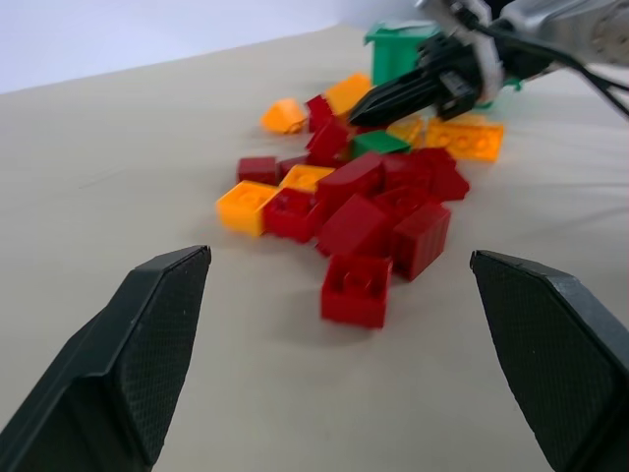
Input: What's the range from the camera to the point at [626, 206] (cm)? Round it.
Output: 28 centimetres
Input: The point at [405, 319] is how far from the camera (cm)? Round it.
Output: 19 centimetres
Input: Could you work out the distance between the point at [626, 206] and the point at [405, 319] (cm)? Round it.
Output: 21 centimetres
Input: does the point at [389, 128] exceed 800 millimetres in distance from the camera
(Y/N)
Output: N
